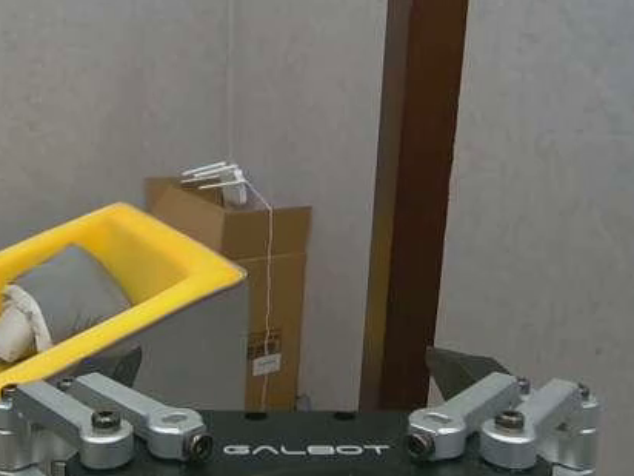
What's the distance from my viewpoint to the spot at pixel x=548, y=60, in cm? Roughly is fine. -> Roughly 85 cm
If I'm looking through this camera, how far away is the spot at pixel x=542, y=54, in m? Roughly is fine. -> Roughly 0.86 m
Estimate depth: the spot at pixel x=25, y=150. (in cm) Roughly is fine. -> Roughly 171 cm
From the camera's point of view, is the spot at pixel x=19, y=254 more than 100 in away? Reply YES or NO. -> NO
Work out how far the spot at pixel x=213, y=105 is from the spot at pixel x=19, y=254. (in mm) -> Roughly 808 mm
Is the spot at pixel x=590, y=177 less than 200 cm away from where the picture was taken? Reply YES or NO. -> YES
